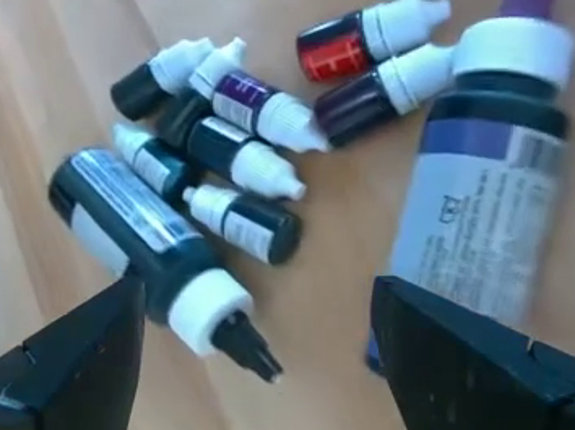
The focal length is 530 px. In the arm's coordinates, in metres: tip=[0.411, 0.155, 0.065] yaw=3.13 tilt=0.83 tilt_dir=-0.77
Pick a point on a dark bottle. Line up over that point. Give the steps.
Dark bottle: pixel (198, 301)
Where the gripper would land: (398, 309)
Error right in the picture ≈ -0.054 m
Error up in the picture ≈ 0.002 m
Picture right, in the arm's axes = (cos(yaw), sin(yaw)) = (cos(3.13), sin(3.13)) = (-1.000, 0.012)
Picture up, in the arm's axes = (-sin(yaw), cos(yaw)) = (-0.012, -1.000)
Move = error right × picture right + error up × picture up = -0.054 × (-1.000, 0.012) + 0.002 × (-0.012, -1.000) = (0.054, -0.003) m
Target = tip + move = (0.411, 0.155) + (0.054, -0.003) = (0.465, 0.152) m
Distance to move = √(0.054² + (-0.003)²) = 0.054 m
Already lined up (within 0.02 m)? 0.054 ≥ 0.02, so no
